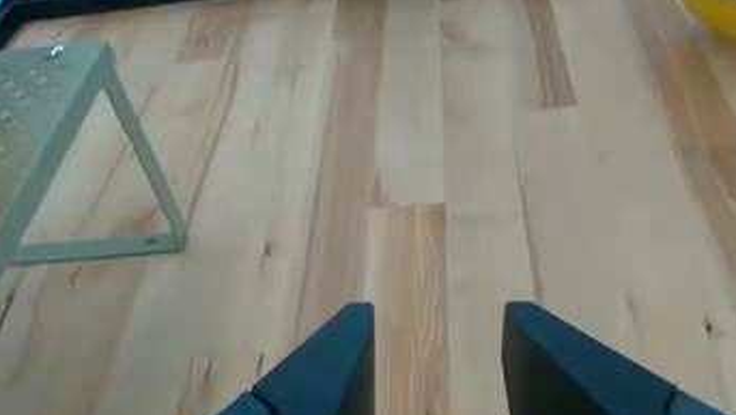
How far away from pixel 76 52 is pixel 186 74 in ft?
0.78

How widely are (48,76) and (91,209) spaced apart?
161mm

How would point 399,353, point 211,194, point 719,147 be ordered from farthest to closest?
point 211,194
point 719,147
point 399,353

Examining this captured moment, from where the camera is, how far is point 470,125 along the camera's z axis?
0.45 m

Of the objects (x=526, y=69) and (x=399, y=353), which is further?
(x=526, y=69)

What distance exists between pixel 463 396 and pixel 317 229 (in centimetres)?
14.0

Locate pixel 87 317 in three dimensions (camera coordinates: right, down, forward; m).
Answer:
(-0.157, 0.061, 0.390)

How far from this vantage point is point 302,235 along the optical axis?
40.8cm

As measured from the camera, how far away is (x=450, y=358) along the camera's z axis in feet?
1.09

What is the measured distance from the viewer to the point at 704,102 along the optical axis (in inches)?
17.01

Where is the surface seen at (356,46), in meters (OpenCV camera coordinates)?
(-0.009, -0.125, 0.546)

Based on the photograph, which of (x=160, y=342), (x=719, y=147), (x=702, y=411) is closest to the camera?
(x=702, y=411)

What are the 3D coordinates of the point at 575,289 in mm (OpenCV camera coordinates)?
(104, 41, 348)

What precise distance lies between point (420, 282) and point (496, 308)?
4.3cm

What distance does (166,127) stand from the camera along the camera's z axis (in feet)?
1.68

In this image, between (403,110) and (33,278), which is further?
(403,110)

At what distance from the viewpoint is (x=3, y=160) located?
0.891 feet

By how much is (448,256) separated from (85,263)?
0.22 m

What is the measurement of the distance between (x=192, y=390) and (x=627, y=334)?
8.31 inches

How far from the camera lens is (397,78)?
506 millimetres

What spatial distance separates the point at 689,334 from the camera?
0.32m

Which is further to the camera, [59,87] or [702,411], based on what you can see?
[59,87]

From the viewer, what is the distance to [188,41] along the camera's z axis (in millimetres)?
597
